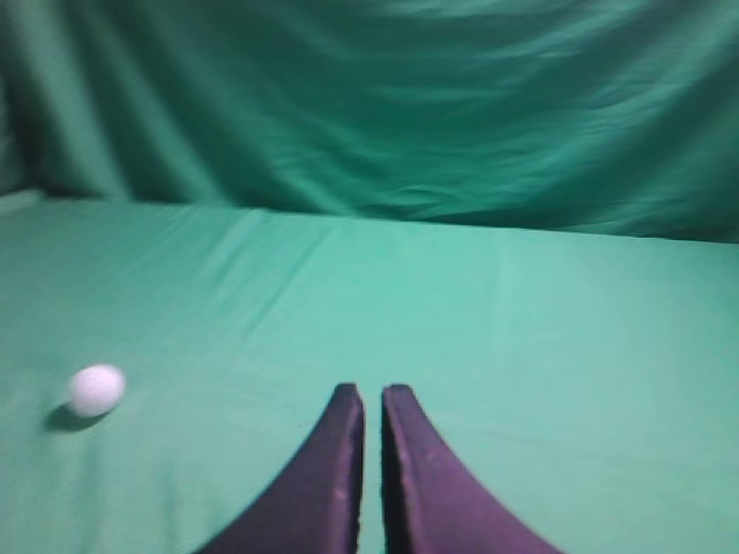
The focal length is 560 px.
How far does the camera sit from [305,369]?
20.44 inches

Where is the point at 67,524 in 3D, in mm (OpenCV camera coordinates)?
(-209, 184, 392)

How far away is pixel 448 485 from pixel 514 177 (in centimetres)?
69.7

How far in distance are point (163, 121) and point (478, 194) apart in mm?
480

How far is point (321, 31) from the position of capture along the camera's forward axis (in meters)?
0.72

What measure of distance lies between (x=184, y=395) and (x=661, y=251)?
1.761 ft

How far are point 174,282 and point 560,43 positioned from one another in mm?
524

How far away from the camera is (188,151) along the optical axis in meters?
0.87

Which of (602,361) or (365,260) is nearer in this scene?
(602,361)

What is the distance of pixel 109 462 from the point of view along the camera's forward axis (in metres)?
0.44

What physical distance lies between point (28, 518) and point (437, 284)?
16.40 inches

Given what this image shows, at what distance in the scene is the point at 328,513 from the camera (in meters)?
0.07

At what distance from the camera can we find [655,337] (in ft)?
1.72

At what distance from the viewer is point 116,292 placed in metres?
0.67

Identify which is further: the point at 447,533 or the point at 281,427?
the point at 281,427

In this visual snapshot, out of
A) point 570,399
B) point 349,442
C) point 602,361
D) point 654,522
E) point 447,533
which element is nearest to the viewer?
point 447,533

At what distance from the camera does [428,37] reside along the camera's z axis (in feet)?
2.24

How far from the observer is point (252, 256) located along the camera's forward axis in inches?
28.19

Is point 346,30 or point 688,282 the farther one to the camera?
point 346,30

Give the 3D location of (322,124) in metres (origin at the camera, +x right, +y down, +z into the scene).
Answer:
(-0.069, -0.185, 0.791)

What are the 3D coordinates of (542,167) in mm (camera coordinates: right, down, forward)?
(216, -113, 722)

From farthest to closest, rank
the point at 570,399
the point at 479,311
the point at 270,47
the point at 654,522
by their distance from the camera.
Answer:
the point at 270,47 > the point at 479,311 > the point at 570,399 > the point at 654,522

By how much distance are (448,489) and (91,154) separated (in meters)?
0.95
